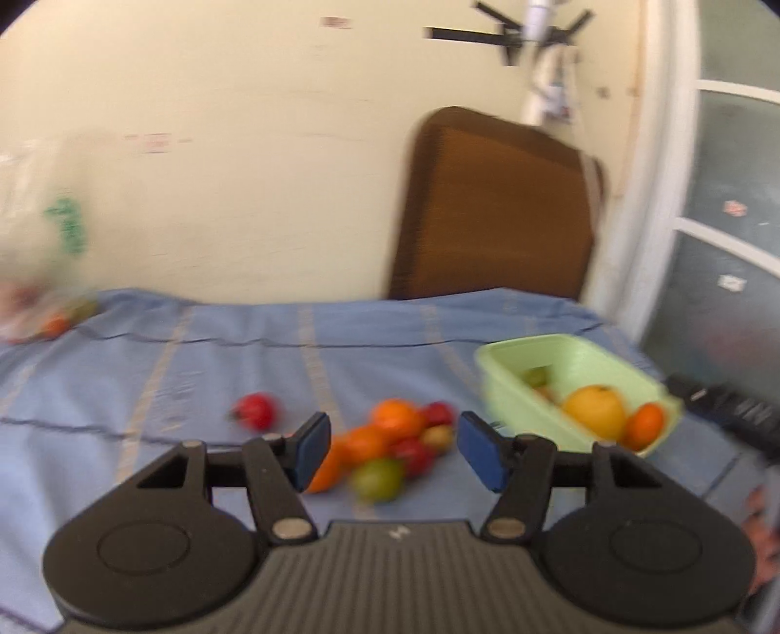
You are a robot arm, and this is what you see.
Input: Which side of the image, left or right, is farther from the light green basket at pixel <578, 364>? Format: JSON
Output: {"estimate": "left"}
Input: Would you need to add to the light green basket at pixel <578, 364>'s x-coordinate to reach the centre's x? Format: JSON
Output: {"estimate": "no"}
